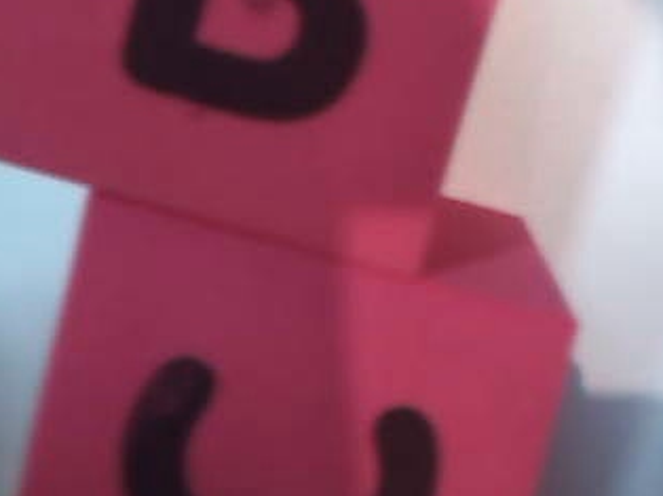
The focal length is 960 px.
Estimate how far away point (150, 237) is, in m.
0.095
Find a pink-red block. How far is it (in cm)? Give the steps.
Location: (281, 433)
Edge pixels: (41, 408), (552, 420)
Size in pixels = sqrt((552 - 41)^2 + (420 - 408)^2) = 511 px
Actual size: about 5.1 cm
Distance from the camera = focal length * actual size / size in pixels = 960 * 5.1 / 511 = 9.6 cm
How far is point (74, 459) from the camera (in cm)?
9.7
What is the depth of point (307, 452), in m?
0.097
